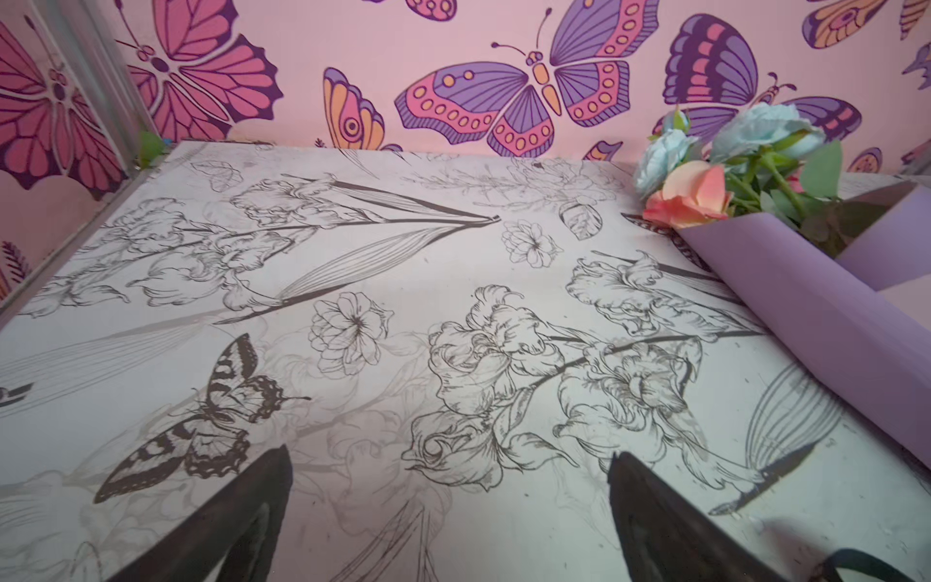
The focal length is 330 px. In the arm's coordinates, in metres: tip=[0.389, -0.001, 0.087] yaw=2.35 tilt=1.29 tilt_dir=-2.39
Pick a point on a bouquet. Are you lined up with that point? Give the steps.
Bouquet: at (767, 166)
Spot straight below the gripper: (428, 541)
Error right in the image ~ 0.300 m
Error up in the image ~ 0.251 m
Image right, in the arm's axes = (cos(yaw), sin(yaw)) = (cos(2.35), sin(2.35)) = (-0.703, 0.711)
Image up, in the arm's axes = (-sin(yaw), cos(yaw)) = (-0.711, -0.703)
Move = error right * image right + error up * image up = 0.300 * (-0.703, 0.711) + 0.251 * (-0.711, -0.703) = (-0.389, 0.037) m
New position = tip + move = (0.389, -0.001) + (-0.389, 0.037) = (0.000, 0.036) m
Length of the move = sqrt((-0.389)**2 + 0.037**2) = 0.391 m
Lined up (within 0.02 m)? 0.391 >= 0.02, so no
